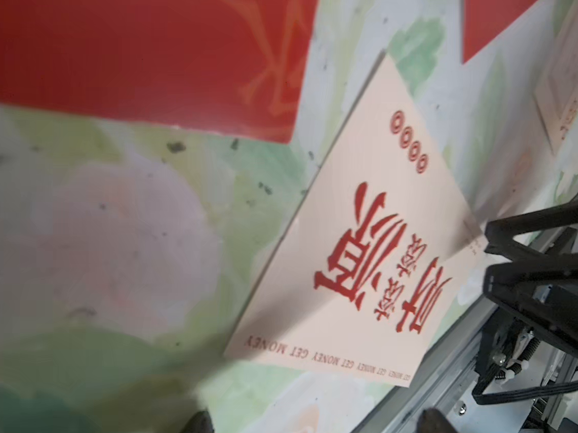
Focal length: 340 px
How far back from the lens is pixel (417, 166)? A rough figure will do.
about 0.13 meters

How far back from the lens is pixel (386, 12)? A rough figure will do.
about 0.10 meters

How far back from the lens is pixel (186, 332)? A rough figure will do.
about 0.09 meters

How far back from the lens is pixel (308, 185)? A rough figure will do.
about 0.10 meters

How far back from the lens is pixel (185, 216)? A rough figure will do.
about 0.08 meters

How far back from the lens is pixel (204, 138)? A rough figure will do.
about 0.08 meters

